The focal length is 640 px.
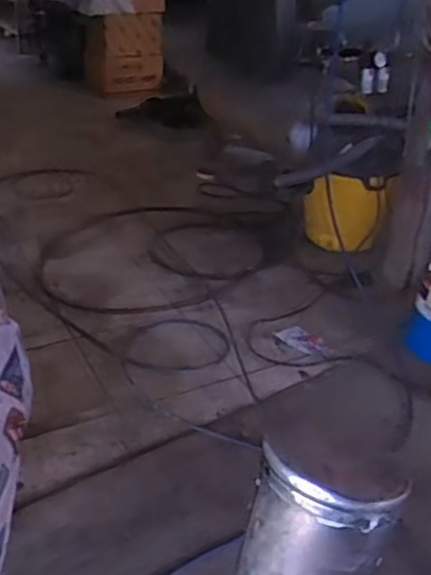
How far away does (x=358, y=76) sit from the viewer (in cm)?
253.1

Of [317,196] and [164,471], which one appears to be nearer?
[164,471]

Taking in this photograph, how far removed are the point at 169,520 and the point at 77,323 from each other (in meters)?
0.713

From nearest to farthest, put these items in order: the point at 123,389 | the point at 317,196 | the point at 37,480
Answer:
1. the point at 37,480
2. the point at 123,389
3. the point at 317,196

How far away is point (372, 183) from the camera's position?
79.80 inches

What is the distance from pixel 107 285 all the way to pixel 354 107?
41.53 inches

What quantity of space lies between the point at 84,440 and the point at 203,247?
96.5cm

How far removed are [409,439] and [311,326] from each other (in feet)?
1.554

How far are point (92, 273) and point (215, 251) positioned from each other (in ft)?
1.392

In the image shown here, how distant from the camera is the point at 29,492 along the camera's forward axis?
119.8 cm

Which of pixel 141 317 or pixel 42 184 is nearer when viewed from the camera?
pixel 141 317

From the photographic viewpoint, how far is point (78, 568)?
1.090 metres

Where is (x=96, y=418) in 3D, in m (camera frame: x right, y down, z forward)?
(-0.256, 0.283, 1.388)

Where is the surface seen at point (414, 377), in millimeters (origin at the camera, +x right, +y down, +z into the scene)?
(486, 219, 1605)

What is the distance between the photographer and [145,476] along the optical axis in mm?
1260

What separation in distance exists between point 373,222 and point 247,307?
0.560 metres

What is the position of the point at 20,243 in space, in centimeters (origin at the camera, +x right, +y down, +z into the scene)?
(-66.6, -15.0, 217.2)

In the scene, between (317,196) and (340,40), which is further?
(340,40)

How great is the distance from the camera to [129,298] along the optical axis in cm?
187.6

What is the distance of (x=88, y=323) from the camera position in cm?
174.6

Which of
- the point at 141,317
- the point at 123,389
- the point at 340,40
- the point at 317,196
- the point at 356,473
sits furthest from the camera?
the point at 340,40

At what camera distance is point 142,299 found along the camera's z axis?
1904mm

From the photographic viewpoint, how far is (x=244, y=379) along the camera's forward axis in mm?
1543
